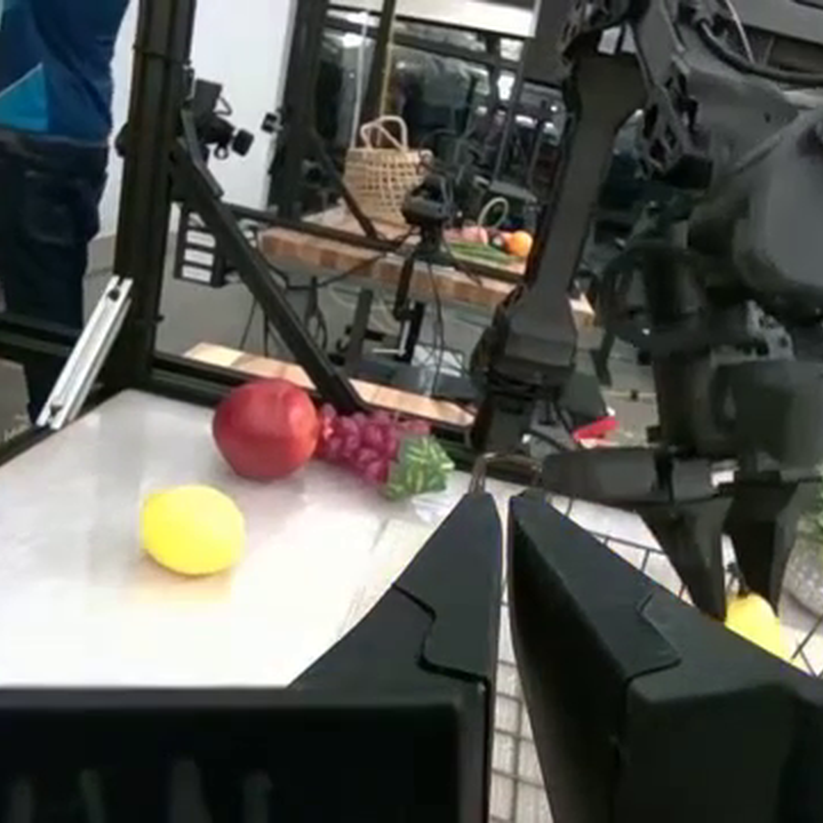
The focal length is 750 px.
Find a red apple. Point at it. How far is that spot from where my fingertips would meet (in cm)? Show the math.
Where the fingertips would meet: pixel (518, 532), depth ≈ 10.9 cm
Red apple: pixel (264, 424), depth ≈ 56.0 cm
Ahead = object depth − fingertip depth = 56.0 − 10.9 = 45.1 cm
Right of the fingertips ≈ -14.7 cm
Down from the fingertips ≈ -0.4 cm
Distance = √(ahead² + right² + down²) = √(45.1² + (-14.7)² + (-0.4)²) = 47.4 cm
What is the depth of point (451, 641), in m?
0.064
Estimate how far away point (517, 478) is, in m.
0.694
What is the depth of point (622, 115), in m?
0.577
